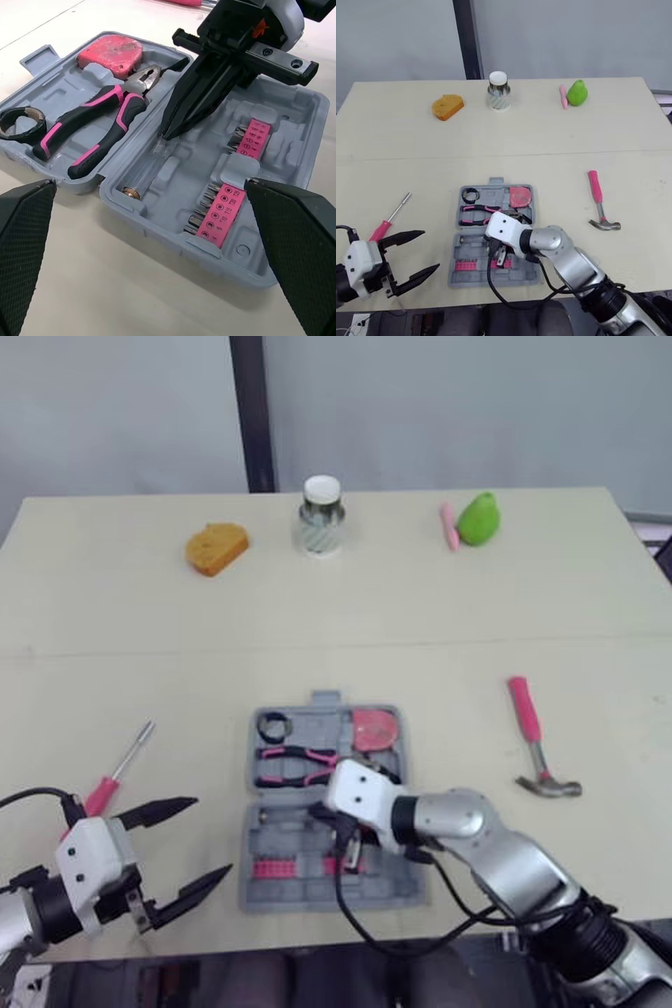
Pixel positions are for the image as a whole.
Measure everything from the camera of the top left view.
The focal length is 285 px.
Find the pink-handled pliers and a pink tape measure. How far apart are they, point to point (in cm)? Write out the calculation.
Pink-handled pliers: pixel (74, 123), depth ≈ 24.4 cm
Pink tape measure: pixel (112, 52), depth ≈ 31.0 cm
Gap in the image plane ≈ 9.2 cm
Depth gap = 31.0 - 24.4 = 6.6 cm
Distance = sqrt(gap in the image plane^2 + depth gap^2) = sqrt(9.2^2 + 6.6^2) = 11.3 cm
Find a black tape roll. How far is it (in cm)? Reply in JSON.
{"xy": [21, 122], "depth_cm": 25.2}
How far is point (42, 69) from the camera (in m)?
0.291
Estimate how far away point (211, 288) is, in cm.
16.7
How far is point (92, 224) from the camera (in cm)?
19.7
